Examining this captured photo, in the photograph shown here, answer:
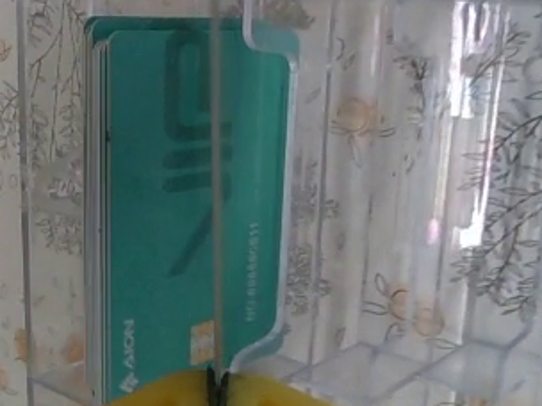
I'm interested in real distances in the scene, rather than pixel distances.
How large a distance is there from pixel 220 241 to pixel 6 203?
0.658ft

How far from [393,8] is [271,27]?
6.1 cm

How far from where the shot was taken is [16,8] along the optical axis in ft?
0.96

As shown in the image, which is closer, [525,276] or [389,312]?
[525,276]

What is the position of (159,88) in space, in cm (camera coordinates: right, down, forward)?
(-2.4, -2.4, 14.4)

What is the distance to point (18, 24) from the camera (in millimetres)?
288

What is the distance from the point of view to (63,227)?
305 mm

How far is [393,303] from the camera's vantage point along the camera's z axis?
0.23m

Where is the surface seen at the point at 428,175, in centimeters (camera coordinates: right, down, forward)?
(4.6, -0.8, 21.0)

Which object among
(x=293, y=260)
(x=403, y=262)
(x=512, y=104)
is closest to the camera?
(x=512, y=104)

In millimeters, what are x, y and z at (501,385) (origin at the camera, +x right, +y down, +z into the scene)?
(66, 53, 212)

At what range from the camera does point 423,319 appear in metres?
0.22

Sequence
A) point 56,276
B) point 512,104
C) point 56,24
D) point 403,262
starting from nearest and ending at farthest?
point 512,104, point 403,262, point 56,24, point 56,276

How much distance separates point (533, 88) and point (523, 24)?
0.02 m

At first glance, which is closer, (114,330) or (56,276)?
(114,330)

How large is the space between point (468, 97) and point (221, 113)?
0.265 ft

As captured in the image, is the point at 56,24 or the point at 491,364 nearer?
the point at 491,364

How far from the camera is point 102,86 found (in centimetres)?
13.8

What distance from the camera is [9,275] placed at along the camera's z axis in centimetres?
33.4

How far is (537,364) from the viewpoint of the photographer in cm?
20.5

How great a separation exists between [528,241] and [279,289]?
0.233 ft

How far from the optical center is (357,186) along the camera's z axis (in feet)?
0.73

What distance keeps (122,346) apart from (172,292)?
0.02 m
